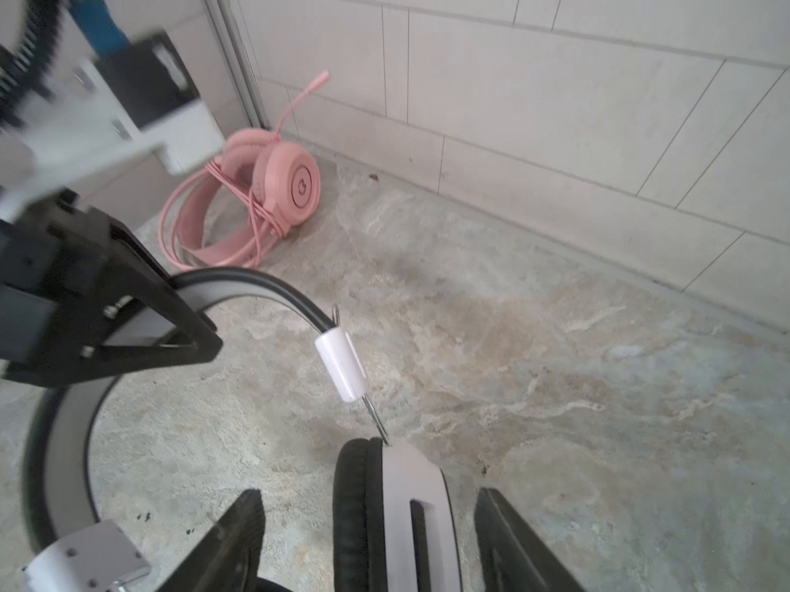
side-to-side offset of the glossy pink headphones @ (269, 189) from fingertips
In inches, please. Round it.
Looks like 5 inches to the left.

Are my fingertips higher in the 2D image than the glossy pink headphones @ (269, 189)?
No.

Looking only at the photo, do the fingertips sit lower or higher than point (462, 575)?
In the photo, the fingertips appear higher than point (462, 575).

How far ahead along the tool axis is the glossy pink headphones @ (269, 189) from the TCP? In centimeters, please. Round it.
Roughly 39 centimeters.

